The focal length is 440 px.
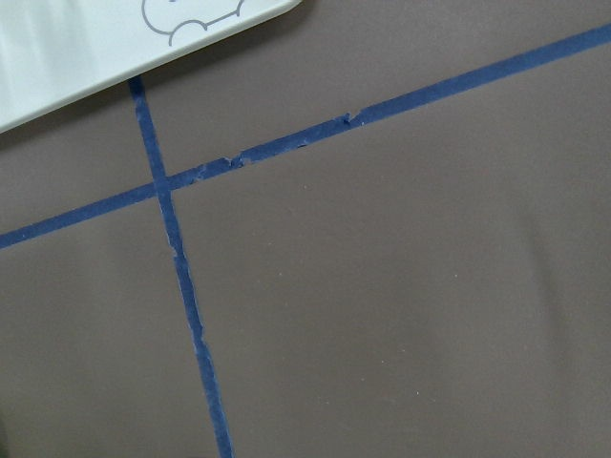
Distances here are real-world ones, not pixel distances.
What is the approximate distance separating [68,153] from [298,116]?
16.9 cm

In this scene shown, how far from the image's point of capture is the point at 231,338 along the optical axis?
28.2cm

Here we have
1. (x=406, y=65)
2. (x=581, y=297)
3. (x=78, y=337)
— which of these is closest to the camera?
(x=581, y=297)

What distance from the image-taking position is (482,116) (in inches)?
10.03

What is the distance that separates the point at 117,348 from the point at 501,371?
0.243 meters

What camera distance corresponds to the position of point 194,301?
0.289 meters

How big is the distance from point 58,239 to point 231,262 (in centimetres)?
13.1

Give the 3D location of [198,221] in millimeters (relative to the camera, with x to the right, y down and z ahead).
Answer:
(-71, -4, 290)

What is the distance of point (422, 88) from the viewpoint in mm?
263

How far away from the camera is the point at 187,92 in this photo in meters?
0.295

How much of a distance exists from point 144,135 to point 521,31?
0.799 feet

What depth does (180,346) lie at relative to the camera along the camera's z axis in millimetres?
290

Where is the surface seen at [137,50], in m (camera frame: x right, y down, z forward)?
(-0.115, -0.121, 0.301)

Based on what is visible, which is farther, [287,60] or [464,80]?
[287,60]

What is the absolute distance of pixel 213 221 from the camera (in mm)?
288

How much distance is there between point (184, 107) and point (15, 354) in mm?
216

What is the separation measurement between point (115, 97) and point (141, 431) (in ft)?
0.748

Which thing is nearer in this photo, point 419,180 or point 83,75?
point 419,180

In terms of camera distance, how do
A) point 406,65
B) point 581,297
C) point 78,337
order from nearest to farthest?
1. point 581,297
2. point 406,65
3. point 78,337

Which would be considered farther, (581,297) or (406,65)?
(406,65)

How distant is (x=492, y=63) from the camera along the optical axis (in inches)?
10.03

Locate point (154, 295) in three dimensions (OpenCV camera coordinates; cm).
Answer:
(-10.2, 4.5, 29.5)

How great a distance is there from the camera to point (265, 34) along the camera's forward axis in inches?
11.22
